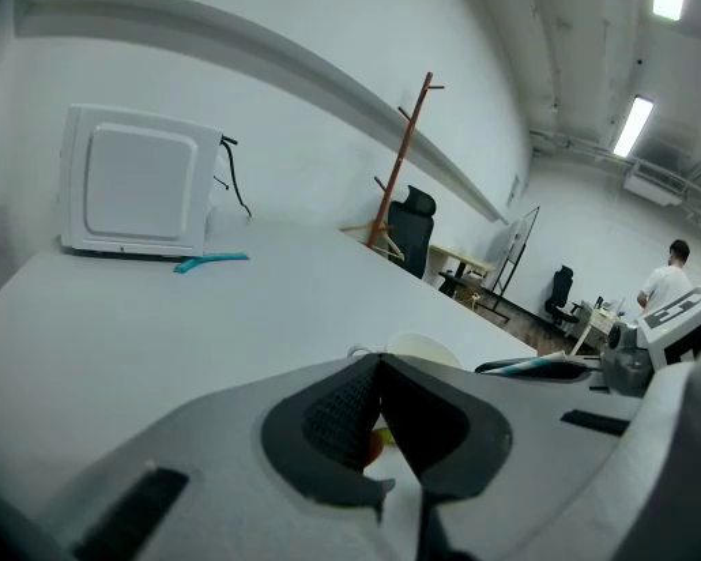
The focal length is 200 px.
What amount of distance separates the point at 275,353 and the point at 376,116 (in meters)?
1.29

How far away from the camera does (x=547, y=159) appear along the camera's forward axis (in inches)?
95.08

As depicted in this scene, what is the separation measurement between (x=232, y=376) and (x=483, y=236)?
3588 millimetres

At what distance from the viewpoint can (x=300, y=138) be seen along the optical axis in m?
0.84

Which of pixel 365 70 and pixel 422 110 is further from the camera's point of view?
pixel 422 110

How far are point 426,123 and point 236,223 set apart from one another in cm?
125.0

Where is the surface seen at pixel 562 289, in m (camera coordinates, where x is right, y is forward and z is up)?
(3.464, 2.379, -0.259)

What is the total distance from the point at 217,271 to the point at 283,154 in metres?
0.74

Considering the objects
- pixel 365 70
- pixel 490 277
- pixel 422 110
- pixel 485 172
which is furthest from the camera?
pixel 490 277

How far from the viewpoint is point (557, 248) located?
2.54 metres

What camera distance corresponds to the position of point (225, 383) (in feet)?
0.65

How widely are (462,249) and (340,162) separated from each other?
2196mm

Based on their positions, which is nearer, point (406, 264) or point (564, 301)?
point (406, 264)

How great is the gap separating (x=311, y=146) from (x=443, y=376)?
1103 mm

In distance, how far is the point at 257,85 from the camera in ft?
2.01

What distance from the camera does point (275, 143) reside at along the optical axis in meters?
0.80

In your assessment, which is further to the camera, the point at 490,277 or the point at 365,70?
the point at 490,277

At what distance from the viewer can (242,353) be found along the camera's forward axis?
0.792 feet

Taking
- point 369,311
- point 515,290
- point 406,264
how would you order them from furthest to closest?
point 515,290, point 406,264, point 369,311

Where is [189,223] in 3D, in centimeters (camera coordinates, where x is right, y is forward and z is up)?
(-29.7, 32.4, 9.4)

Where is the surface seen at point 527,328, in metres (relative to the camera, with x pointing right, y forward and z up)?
(2.613, 2.428, -0.810)

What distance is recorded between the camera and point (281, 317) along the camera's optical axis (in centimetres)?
32.6

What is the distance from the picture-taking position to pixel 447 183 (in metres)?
1.68
